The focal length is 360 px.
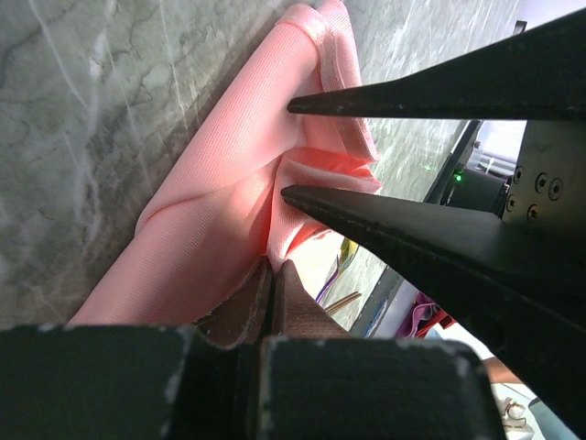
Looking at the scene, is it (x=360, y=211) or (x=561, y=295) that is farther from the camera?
(x=360, y=211)

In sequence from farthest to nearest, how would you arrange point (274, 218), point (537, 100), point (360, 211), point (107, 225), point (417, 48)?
point (417, 48) > point (274, 218) > point (360, 211) > point (107, 225) > point (537, 100)

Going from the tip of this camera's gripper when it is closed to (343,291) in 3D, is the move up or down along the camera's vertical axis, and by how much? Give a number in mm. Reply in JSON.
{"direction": "down", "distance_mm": 36}

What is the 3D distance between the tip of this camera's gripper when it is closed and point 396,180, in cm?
17.4

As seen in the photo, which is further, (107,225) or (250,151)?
(250,151)

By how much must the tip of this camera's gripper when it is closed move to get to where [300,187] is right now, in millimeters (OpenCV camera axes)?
(9, -30, -19)

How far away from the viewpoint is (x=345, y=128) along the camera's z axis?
0.136 m

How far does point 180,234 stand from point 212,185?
0.053ft

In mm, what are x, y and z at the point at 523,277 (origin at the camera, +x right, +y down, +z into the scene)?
(47, 11, 72)

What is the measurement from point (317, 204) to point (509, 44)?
65 mm

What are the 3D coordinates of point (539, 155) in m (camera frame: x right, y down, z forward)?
(0.078, -0.021, 0.111)

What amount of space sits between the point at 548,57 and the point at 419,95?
0.026m

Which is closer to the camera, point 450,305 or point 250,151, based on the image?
point 450,305

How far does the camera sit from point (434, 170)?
39.8cm

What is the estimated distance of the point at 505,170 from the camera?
28.49 inches

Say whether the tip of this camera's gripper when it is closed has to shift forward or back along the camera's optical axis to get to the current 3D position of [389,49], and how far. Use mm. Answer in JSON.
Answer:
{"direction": "forward", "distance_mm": 33}

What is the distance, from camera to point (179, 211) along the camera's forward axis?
0.097m

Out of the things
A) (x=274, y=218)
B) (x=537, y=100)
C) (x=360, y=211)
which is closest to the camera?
(x=537, y=100)

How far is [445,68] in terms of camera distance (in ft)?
0.259

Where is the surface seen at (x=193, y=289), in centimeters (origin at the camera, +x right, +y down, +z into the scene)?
(-3.2, 2.2, 11.5)

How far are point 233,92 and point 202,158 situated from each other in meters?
0.021

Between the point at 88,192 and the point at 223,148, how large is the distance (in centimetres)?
3.6

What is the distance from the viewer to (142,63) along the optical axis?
80 mm

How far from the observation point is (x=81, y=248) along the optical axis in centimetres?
8.5

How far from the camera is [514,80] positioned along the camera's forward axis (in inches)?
2.70

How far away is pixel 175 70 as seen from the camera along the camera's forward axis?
8.7cm
